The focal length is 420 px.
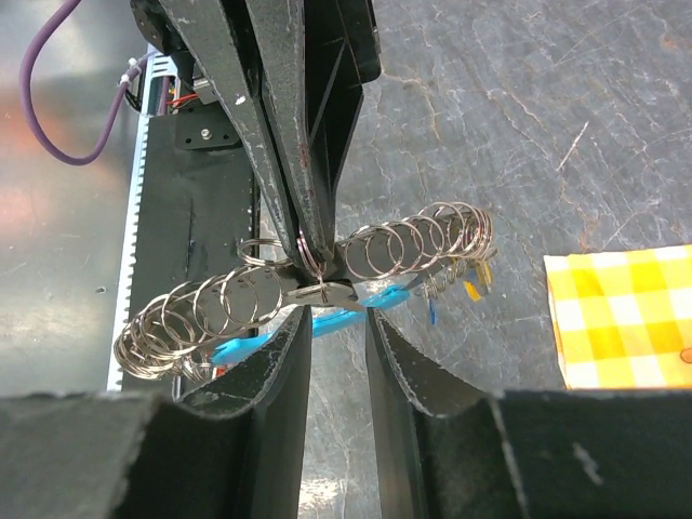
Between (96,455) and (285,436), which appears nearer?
(96,455)

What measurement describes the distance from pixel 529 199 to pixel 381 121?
167mm

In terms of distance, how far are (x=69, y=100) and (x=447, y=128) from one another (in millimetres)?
426

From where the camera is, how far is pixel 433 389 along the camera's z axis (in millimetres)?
81

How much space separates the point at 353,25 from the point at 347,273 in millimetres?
89

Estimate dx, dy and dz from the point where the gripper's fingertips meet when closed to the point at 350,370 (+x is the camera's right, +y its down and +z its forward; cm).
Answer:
(0.8, 7.2, 20.8)

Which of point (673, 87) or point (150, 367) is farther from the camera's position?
point (673, 87)

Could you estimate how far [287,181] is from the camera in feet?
0.43

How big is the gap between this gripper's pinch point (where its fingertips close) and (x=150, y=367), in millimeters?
76

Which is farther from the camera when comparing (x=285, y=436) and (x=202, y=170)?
(x=202, y=170)

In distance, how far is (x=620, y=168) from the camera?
0.40 m

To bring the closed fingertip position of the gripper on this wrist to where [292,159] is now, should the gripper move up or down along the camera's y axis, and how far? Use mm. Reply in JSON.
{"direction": "up", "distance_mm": 51}

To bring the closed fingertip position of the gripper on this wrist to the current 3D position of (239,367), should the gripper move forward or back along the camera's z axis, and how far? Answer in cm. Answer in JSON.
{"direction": "back", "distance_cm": 5.4}

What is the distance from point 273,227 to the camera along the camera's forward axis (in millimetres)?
409

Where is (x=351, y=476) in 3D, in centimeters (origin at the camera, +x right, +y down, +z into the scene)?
(0.6, 17.0, 33.0)

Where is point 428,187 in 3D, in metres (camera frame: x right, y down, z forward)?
(0.082, -0.070, 0.408)

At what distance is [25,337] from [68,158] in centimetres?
17.2

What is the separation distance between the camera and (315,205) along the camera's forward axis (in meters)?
0.13

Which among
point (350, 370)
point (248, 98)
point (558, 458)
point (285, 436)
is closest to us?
point (558, 458)

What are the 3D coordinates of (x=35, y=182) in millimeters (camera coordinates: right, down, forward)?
(-330, -84, 447)

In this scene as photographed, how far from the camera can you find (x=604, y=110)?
422 millimetres

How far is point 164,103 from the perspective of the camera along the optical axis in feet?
1.54

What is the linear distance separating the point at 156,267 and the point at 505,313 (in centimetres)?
32.2

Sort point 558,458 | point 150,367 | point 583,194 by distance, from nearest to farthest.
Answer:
point 558,458
point 150,367
point 583,194

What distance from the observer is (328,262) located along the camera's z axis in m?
0.14

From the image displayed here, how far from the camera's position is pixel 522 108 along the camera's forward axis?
1.411 feet
